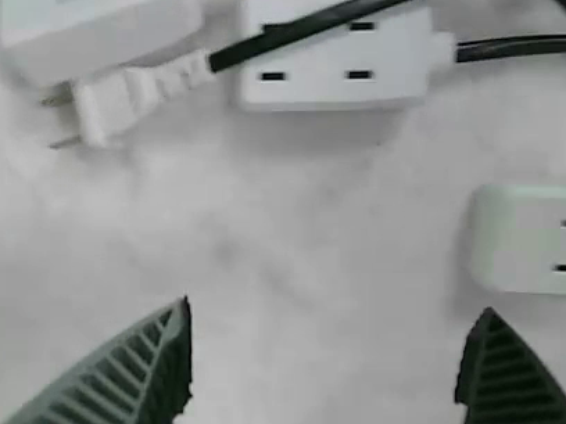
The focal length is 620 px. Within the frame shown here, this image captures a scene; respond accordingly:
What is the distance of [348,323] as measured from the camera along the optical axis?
19.0 cm

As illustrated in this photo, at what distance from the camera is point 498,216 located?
185 millimetres

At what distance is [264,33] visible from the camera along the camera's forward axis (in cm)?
15.8

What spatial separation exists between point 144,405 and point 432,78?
125mm

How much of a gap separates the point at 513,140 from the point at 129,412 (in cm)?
13.5

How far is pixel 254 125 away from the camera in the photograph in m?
0.181

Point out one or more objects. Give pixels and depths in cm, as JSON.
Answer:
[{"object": "loose plug", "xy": [108, 110], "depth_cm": 16.8}]

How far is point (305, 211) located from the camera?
0.185 metres

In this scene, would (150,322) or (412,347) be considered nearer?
(150,322)

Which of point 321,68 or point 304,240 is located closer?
point 321,68

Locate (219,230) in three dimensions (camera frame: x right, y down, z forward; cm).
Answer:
(-1.9, 0.6, 18.5)

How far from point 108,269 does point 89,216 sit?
0.017 metres

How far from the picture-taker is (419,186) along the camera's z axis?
185 mm

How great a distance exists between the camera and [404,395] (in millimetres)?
194

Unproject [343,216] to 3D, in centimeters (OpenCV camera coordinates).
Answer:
(1.8, 0.1, 18.5)

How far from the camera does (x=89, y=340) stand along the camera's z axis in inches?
7.38

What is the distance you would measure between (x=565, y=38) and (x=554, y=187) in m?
0.041

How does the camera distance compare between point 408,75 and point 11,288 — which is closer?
point 408,75
